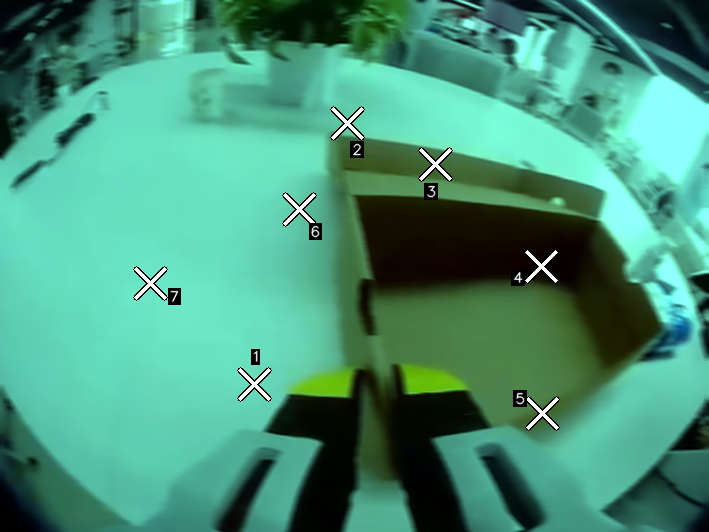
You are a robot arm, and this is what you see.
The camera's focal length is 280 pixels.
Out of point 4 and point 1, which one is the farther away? Point 4
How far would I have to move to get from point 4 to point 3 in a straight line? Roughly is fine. 17 cm
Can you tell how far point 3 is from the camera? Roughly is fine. 30 cm
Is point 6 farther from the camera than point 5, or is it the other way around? Point 6
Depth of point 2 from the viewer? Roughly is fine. 42 cm
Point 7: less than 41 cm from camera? Yes
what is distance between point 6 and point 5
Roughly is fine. 30 cm
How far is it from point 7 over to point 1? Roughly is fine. 13 cm
